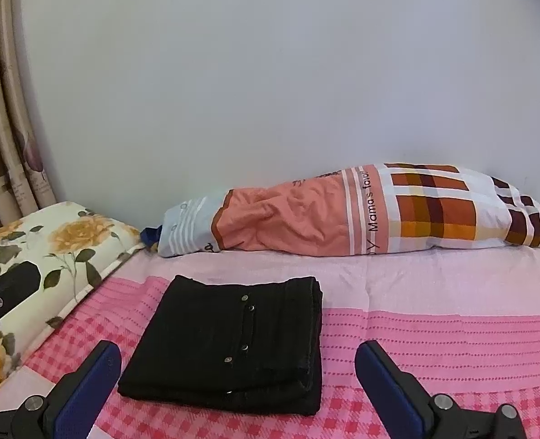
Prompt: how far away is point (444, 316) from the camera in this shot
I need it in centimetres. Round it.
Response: 33 cm

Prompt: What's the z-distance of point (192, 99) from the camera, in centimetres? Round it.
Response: 62 cm

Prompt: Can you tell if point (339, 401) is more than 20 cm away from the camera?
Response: yes

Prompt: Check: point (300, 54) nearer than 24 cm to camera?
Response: no

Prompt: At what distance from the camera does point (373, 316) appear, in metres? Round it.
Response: 0.36 m

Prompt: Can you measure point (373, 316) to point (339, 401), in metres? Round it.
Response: 0.15 m

